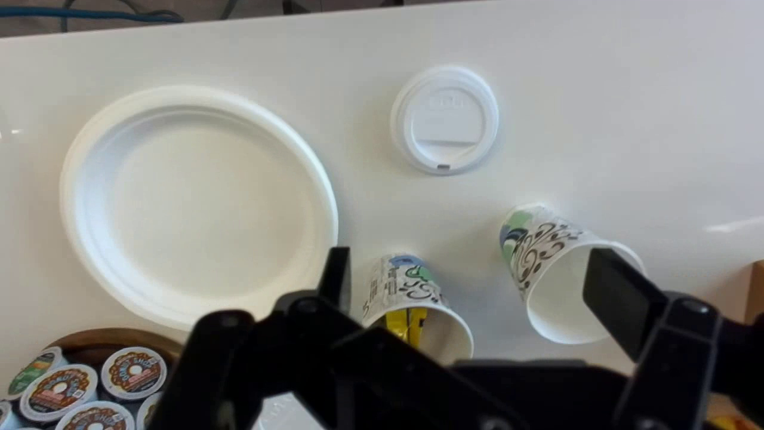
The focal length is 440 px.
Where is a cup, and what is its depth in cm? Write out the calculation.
Position in the image: (547, 245)
Edges: (534, 328), (583, 229)
Apparent size = sqrt((583 - 534)**2 + (328 - 229)**2) = 110 px
True size ~ 8.3 cm
Depth = focal length * true size / apparent size = 440 * 8.3 / 110 = 33.2 cm
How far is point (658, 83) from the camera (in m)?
0.374
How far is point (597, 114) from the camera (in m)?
0.380
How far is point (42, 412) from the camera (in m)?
0.328
